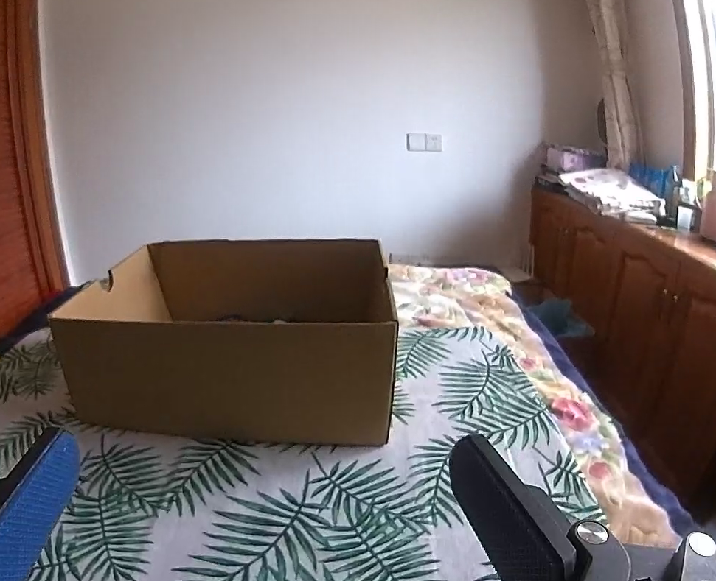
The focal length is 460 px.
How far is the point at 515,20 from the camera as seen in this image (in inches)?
74.53

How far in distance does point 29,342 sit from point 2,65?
1.007 metres

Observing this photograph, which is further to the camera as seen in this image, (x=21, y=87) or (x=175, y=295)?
(x=21, y=87)

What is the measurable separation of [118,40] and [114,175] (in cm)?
71.7

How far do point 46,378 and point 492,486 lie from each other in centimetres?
54.1

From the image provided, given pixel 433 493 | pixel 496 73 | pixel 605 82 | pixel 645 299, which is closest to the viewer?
pixel 433 493

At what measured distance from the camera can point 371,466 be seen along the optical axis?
363 mm

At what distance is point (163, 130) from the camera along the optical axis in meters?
1.977

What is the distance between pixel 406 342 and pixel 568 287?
1612 mm

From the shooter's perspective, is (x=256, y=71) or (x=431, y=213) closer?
(x=256, y=71)

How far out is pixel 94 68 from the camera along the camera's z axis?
5.930ft

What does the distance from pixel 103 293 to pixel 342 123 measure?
1811mm

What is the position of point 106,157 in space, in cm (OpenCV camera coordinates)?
(-125.0, -70.0, 198.7)

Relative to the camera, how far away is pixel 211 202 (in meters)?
2.131

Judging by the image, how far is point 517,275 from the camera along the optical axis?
226.2 centimetres

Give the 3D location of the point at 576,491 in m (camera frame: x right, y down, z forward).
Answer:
(0.191, 0.162, 0.323)

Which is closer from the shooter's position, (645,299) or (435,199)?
(645,299)

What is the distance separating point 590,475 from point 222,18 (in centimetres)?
220.4

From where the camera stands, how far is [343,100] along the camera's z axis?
6.577ft

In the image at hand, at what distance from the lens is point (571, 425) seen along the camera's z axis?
80.7cm

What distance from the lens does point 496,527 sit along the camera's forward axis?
87mm

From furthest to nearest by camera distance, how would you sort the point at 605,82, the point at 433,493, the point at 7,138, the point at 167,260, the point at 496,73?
the point at 496,73, the point at 605,82, the point at 7,138, the point at 167,260, the point at 433,493

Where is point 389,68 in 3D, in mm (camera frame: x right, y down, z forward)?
(188, -1039, 1962)
